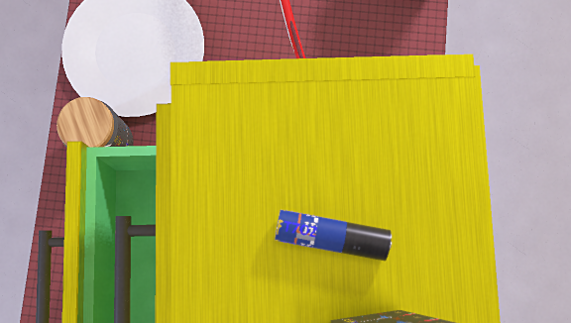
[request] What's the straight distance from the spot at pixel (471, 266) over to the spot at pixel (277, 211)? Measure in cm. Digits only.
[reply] 11.8
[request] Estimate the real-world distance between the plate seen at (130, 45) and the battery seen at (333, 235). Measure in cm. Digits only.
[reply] 59.6
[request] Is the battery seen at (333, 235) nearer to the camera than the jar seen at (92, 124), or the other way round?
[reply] battery
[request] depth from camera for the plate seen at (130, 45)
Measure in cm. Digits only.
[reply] 90.7
